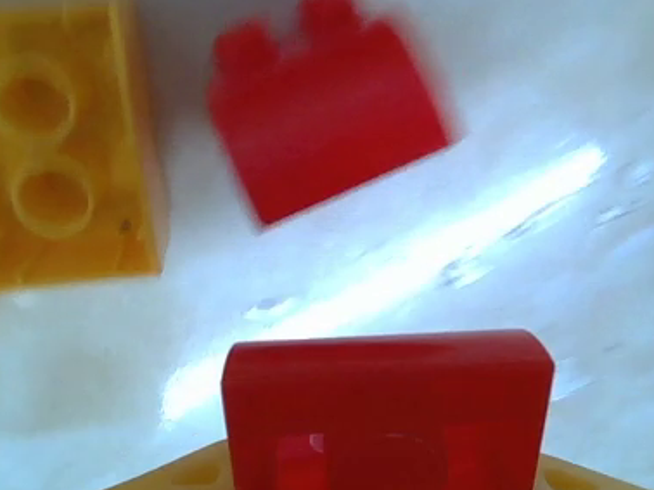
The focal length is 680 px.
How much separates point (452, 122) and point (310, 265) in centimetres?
4.4

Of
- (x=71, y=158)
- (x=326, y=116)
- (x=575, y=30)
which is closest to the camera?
(x=326, y=116)

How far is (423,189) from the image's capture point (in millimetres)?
149

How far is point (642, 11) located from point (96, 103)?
0.365 feet

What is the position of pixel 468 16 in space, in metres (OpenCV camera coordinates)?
(0.029, -0.046, 0.136)

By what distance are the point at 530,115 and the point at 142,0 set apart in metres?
0.082

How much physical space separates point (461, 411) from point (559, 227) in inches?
3.86

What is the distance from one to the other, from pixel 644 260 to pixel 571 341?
0.027 m

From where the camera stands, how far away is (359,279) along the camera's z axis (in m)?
0.155

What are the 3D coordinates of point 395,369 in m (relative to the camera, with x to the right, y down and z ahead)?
(0.007, 0.012, 0.068)

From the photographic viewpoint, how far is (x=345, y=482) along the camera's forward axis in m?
0.072

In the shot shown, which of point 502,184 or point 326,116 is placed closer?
point 326,116

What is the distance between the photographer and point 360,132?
0.309 ft

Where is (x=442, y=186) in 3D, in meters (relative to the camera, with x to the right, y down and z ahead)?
(0.026, -0.013, 0.149)

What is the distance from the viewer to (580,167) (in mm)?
151

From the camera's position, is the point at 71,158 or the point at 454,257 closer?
the point at 71,158

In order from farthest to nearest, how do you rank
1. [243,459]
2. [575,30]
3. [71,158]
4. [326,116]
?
[575,30]
[71,158]
[326,116]
[243,459]

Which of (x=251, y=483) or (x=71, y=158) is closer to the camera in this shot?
(x=251, y=483)

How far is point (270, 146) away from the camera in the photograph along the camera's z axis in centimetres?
9.5

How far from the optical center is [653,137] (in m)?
0.150

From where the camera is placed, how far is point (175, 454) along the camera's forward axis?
0.549ft

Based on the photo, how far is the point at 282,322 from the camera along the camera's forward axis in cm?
15.7

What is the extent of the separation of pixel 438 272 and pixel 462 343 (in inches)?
3.43
